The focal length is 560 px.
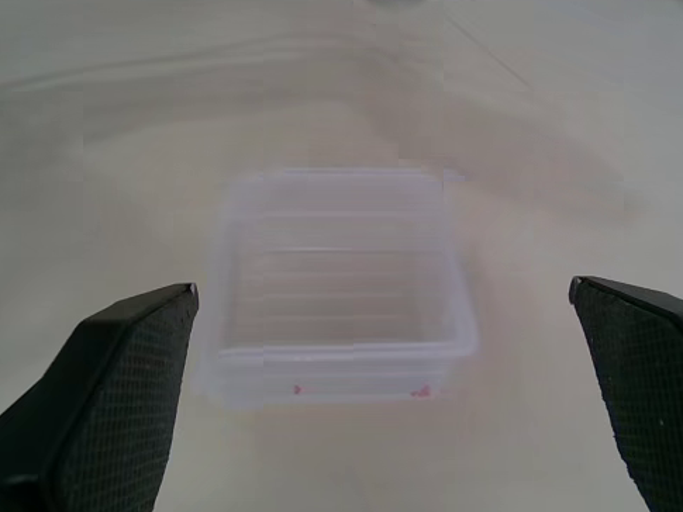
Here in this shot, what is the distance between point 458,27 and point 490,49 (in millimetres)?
41

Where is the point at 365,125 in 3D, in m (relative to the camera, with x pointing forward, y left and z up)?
(0.356, -0.015, 0.084)

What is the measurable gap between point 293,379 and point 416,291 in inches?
3.05

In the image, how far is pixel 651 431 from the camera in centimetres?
7.7

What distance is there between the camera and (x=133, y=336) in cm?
7.3

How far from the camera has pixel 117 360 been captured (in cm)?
6.9

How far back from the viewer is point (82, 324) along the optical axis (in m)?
0.07

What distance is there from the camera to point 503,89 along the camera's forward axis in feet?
1.30

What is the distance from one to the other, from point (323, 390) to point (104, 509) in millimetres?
153

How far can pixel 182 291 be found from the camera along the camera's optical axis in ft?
0.32

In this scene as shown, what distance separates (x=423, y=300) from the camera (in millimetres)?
252

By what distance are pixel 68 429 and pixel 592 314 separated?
0.08 metres

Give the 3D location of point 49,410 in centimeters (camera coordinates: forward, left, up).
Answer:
(6.1, 3.2, -1.7)

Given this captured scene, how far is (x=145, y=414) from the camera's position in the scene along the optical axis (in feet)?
0.25

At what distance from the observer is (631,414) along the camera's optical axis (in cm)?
8.2

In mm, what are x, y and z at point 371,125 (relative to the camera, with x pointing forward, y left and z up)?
(356, -19, 84)

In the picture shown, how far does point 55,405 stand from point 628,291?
8.2 centimetres
